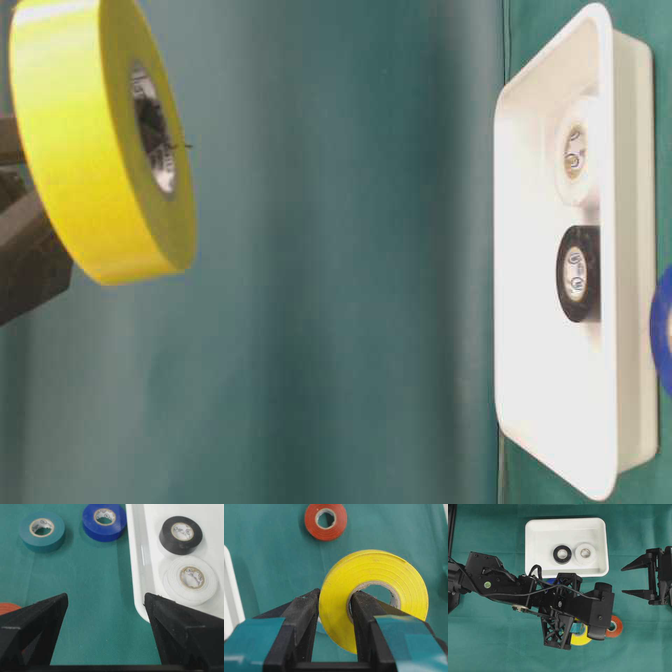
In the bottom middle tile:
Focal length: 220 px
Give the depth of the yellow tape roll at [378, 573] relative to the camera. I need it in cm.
14.3 centimetres
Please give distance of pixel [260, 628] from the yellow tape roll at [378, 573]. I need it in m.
0.083 metres
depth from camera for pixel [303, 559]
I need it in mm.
416 millimetres
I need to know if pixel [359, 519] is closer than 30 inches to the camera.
Yes
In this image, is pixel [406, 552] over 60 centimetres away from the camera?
No
